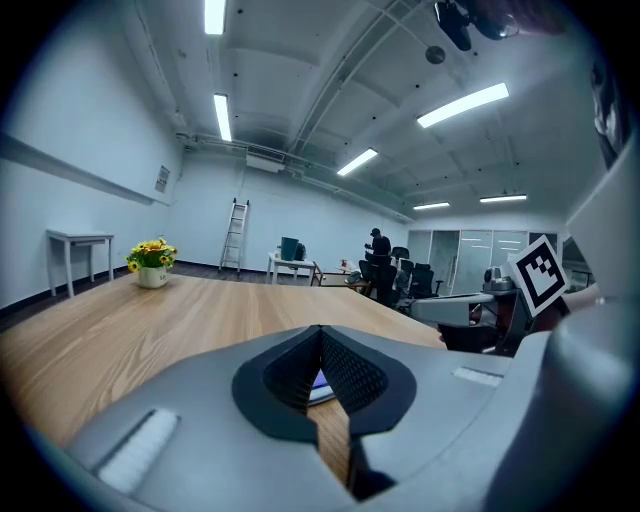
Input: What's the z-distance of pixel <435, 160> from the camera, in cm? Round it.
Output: 302 cm
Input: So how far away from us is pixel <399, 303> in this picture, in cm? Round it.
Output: 225 cm
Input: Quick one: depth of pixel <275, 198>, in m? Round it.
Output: 3.96 m
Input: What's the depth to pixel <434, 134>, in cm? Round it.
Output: 220 cm
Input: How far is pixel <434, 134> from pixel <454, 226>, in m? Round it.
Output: 3.48 m
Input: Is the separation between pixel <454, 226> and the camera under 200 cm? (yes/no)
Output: No
